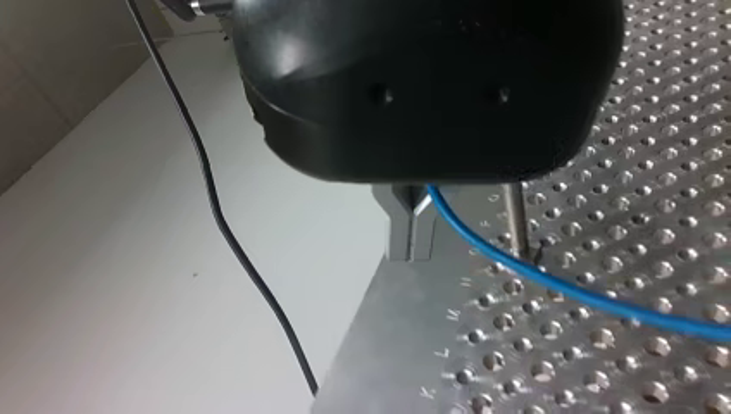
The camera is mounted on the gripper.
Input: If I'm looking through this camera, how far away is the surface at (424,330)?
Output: 9.6in.
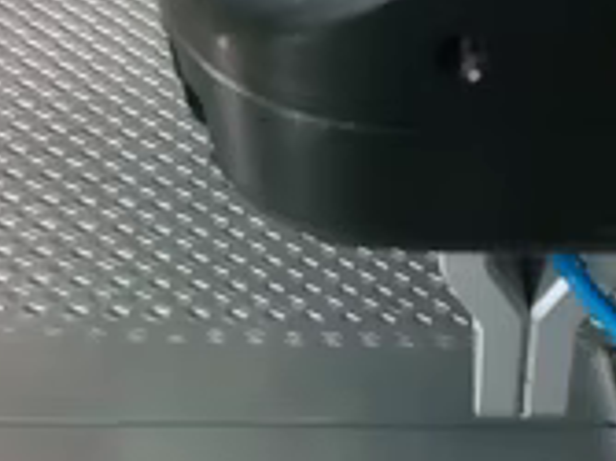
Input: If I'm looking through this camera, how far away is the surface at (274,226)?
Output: 25.4in.
